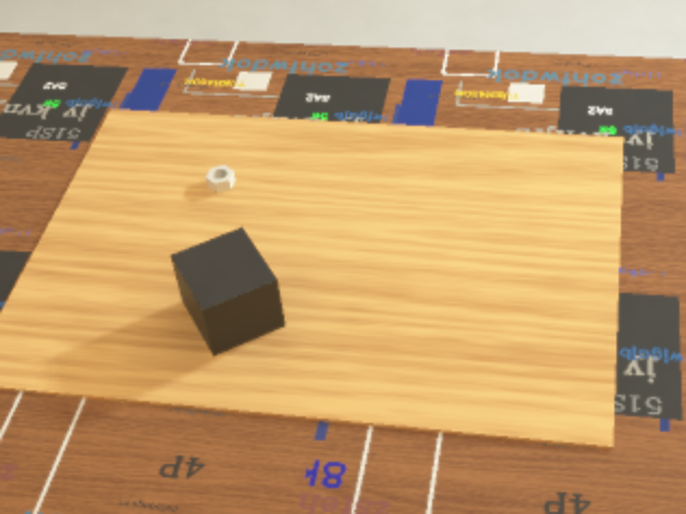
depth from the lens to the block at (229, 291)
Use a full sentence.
The distance between the lens and the block at (229, 291) is 65.6 centimetres.
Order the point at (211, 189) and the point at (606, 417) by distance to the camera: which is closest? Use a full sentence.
Comparing how far the point at (211, 189) and the point at (606, 417) are from the camera, the nearer is the point at (606, 417).
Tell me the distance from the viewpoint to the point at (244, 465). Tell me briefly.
The scene depth at the point at (244, 465) is 62.3 centimetres.
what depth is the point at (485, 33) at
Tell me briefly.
The point at (485, 33) sits 243.5 centimetres from the camera.
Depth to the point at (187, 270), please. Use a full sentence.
Seen from the camera, the point at (187, 270) lies at a depth of 67.0 centimetres.
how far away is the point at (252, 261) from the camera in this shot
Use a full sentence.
Relative to the camera, the point at (252, 261) sits at a depth of 67.1 centimetres.
